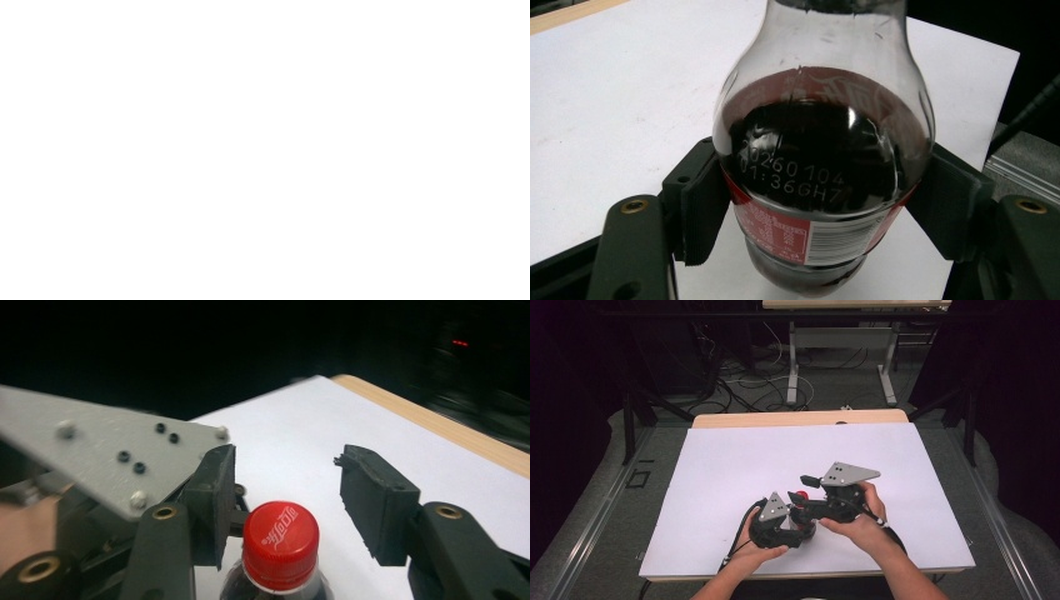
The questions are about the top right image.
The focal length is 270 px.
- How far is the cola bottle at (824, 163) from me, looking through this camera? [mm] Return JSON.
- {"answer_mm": 68}
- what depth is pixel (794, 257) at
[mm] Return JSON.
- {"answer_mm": 86}
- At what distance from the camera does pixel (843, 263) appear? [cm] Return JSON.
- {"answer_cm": 9.0}
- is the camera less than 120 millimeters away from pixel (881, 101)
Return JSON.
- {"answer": true}
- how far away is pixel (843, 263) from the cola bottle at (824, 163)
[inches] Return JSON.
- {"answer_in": 1.6}
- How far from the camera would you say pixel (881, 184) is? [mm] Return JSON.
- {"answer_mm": 70}
